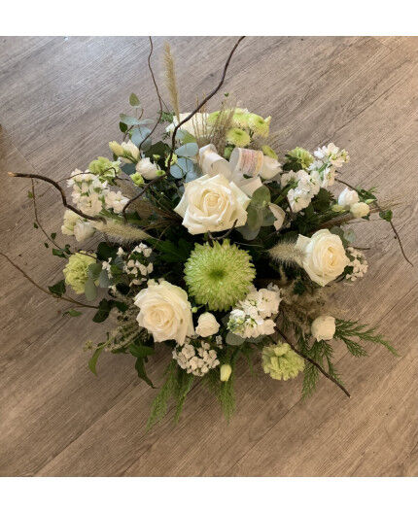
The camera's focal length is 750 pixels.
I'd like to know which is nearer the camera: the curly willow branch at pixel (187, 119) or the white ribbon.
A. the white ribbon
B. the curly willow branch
B
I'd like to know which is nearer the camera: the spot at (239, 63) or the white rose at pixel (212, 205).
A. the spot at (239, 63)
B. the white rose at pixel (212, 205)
B
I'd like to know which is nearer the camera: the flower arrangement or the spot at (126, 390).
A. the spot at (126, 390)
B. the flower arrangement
B
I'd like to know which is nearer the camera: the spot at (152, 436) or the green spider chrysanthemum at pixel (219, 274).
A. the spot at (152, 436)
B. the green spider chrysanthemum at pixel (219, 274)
B
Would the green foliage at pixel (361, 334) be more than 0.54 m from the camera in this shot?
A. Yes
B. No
A
